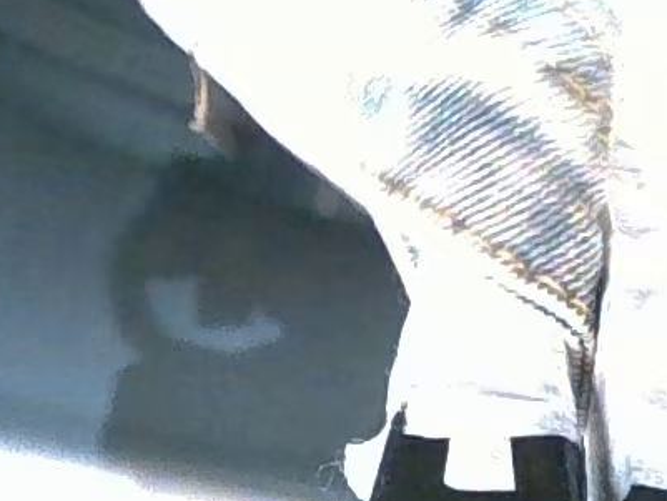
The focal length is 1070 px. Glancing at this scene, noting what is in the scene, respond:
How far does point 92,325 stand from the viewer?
0.710ft

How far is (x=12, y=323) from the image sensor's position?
0.209 m

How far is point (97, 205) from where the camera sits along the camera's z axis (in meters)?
0.220

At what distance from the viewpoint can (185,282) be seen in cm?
22.4

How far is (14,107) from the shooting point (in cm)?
21.5

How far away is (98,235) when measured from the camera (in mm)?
219

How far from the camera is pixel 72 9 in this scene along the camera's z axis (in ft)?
0.730
